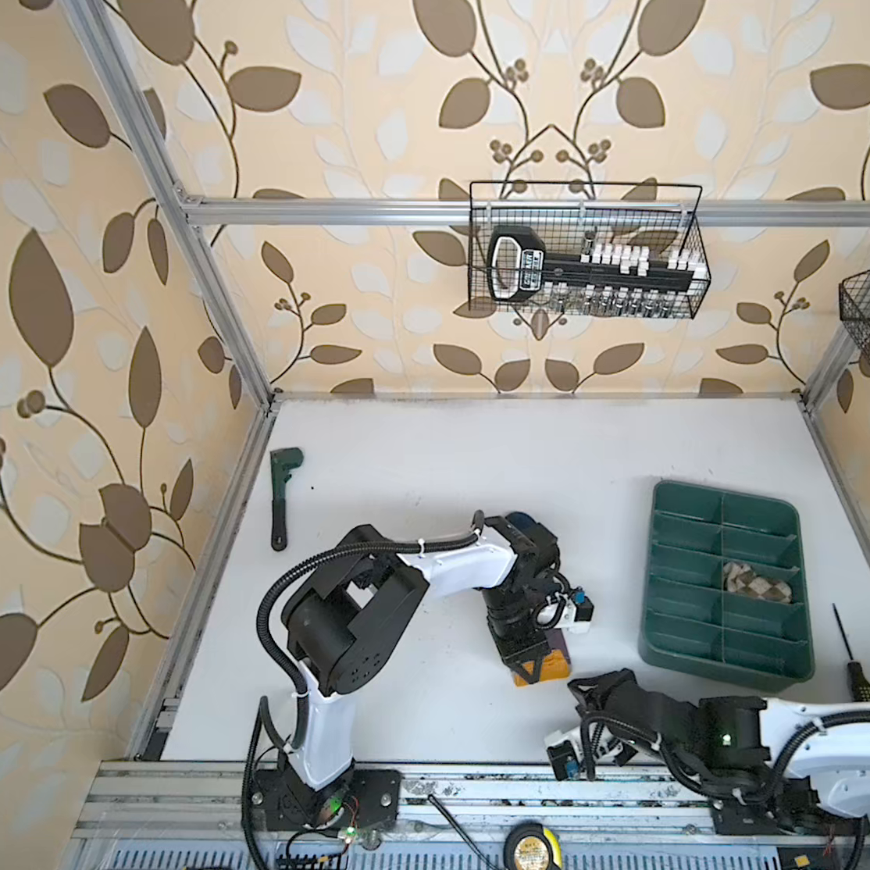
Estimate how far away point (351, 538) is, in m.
0.536
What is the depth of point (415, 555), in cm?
55.2
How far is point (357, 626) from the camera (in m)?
0.501
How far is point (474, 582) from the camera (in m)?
0.628
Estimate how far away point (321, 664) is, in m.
0.500
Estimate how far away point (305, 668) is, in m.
0.538
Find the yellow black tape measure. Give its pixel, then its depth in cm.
(533, 853), 68.7 cm
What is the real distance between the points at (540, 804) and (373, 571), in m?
0.442
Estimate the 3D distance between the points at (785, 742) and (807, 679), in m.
0.273
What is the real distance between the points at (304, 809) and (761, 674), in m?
0.588
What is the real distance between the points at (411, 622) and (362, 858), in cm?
40.4
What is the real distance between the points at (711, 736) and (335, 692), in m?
0.397
